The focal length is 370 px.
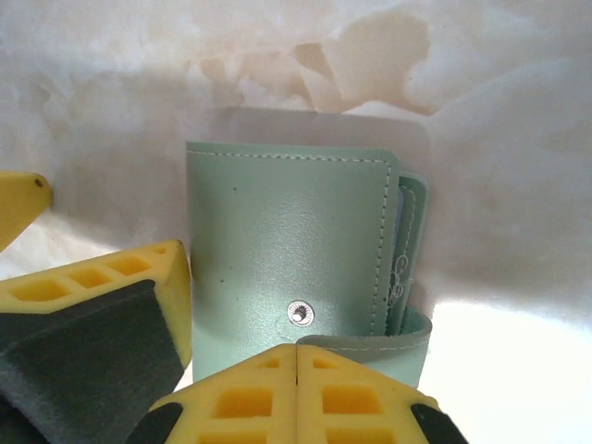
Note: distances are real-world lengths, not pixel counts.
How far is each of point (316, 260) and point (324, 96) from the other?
2.05 inches

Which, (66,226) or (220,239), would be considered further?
(66,226)

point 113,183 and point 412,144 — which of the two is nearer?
point 412,144

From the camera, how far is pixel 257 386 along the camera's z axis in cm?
7.1

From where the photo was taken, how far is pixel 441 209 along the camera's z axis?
107mm

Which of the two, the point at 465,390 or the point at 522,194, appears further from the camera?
the point at 465,390

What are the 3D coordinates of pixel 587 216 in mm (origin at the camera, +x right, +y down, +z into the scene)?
(75, -2, 93)

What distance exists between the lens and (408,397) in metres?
0.065

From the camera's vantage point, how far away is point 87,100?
155 millimetres

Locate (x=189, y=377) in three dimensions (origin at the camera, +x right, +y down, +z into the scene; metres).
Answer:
(-0.051, 0.072, 0.171)

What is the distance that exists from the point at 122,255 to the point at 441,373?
0.108m

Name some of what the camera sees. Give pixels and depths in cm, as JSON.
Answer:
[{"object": "grey-green card holder", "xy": [277, 230], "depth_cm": 9.7}]

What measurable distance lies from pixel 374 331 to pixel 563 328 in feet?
0.176

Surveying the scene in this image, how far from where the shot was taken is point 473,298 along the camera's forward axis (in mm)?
110

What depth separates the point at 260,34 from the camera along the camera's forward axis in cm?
11.6

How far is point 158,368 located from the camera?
0.331 ft

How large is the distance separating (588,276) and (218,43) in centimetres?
13.2

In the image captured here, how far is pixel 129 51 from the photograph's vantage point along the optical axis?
0.457ft
